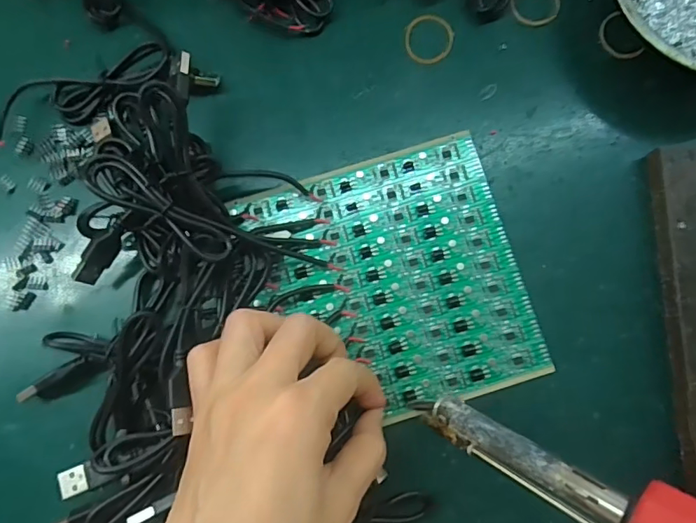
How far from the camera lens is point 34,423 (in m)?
0.284

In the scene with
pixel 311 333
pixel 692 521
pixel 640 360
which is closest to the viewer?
pixel 692 521

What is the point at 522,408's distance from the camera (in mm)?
272

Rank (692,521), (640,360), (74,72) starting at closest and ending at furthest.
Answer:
(692,521), (640,360), (74,72)

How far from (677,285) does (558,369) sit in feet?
0.246

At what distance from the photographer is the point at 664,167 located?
0.271 meters

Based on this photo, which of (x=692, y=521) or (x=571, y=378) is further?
(x=571, y=378)

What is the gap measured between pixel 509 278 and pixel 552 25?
157 millimetres

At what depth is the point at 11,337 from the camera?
11.28 inches

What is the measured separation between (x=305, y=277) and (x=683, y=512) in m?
0.193

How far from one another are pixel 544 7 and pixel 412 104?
0.101 metres

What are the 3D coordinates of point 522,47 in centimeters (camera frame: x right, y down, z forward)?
(10.5, -12.8, 30.0)

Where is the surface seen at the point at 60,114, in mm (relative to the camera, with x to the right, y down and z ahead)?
(-167, -86, 300)

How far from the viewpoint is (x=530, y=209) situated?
0.938 ft

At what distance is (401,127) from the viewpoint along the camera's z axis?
29.6 cm

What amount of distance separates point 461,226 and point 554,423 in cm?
11.6

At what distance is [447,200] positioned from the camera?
0.286 m

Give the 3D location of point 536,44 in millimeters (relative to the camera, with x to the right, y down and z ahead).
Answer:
(114, -131, 301)

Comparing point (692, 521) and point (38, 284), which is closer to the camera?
point (692, 521)

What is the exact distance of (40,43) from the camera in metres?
0.316

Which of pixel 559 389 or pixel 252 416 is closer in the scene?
pixel 252 416

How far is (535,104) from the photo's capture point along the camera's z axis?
11.62 inches

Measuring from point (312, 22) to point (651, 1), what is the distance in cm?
19.9
